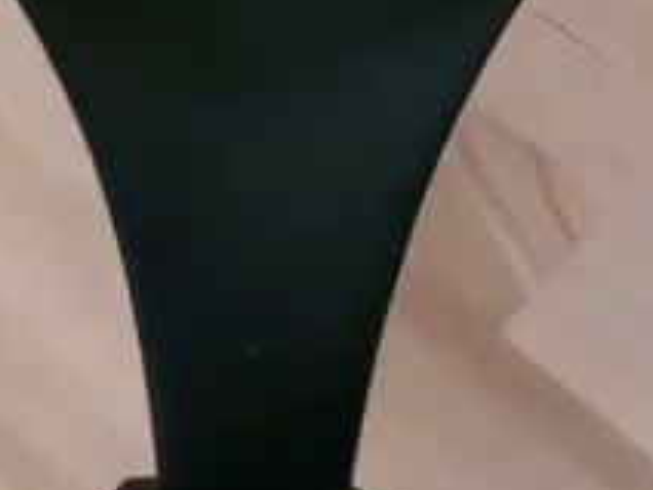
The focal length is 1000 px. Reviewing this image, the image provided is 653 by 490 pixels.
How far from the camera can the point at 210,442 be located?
0.287 ft

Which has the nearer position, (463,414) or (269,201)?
(269,201)

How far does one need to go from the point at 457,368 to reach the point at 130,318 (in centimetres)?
10.0

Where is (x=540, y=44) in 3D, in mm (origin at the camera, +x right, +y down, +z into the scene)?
(58, -55, 303)

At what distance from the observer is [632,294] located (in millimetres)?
298

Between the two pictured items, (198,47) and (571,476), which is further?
(571,476)

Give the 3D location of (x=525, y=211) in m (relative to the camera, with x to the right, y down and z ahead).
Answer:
(0.055, -0.009, 0.301)

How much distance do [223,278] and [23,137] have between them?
25.1 cm

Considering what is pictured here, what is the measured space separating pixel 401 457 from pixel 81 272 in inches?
4.51

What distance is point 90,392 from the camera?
12.20 inches

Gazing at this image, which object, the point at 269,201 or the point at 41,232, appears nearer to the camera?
the point at 269,201

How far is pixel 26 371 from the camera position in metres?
0.31

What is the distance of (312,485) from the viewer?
0.09m

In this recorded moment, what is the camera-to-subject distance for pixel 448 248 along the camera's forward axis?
0.993ft

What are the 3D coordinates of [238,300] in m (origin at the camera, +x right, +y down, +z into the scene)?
(-0.008, 0.005, 0.086)

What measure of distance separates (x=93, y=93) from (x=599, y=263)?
0.24 meters

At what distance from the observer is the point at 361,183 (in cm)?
8.7

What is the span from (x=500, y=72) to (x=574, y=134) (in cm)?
2.7

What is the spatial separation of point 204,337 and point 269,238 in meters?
0.01

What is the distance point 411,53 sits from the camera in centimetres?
8.6

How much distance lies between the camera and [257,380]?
0.09 m
